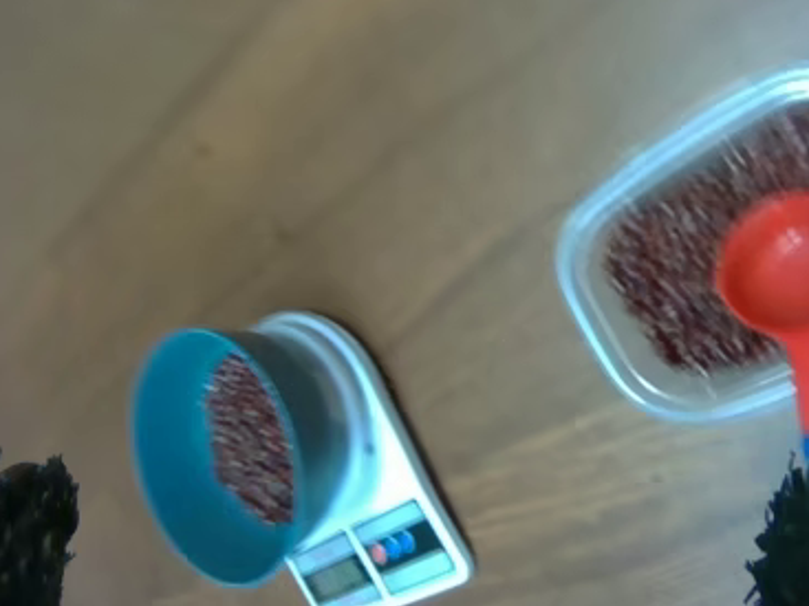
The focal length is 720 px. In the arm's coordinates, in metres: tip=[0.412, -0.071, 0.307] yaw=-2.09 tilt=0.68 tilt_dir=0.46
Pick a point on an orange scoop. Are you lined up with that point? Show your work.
Orange scoop: pixel (799, 276)
Spot straight below the gripper: (763, 287)
Error right in the picture ≈ 0.014 m
Error up in the picture ≈ 0.007 m
Picture right, in the arm's axes = (cos(yaw), sin(yaw)) = (cos(-2.09), sin(-2.09)) = (-0.496, -0.868)
Picture up, in the arm's axes = (-sin(yaw), cos(yaw)) = (0.868, -0.496)
Move = error right × picture right + error up × picture up = 0.014 × (-0.496, -0.868) + 0.007 × (0.868, -0.496) = (-0.001, -0.016) m
Goal = tip + move = (0.412, -0.071) + (-0.001, -0.016) = (0.411, -0.087) m
Distance to move = √((-0.001)² + (-0.016)²) = 0.016 m
Lined up (within 0.02 m)? 0.016 < 0.02, so yes
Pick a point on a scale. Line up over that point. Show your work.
Scale: pixel (382, 556)
Spot straight below the gripper: (763, 287)
Error right in the picture ≈ -0.239 m
Error up in the picture ≈ -0.209 m
Picture right, in the arm's axes = (cos(yaw), sin(yaw)) = (cos(-2.09), sin(-2.09)) = (-0.496, -0.868)
Picture up, in the arm's axes = (-sin(yaw), cos(yaw)) = (0.868, -0.496)
Move = error right × picture right + error up × picture up = -0.239 × (-0.496, -0.868) + (-0.209) × (0.868, -0.496) = (-0.063, 0.311) m
Goal = tip + move = (0.412, -0.071) + (-0.063, 0.311) = (0.349, 0.240) m
Distance to move = √((-0.063)² + 0.311²) = 0.317 m
Lined up already (within 0.02 m)? 0.317 ≥ 0.02, so no
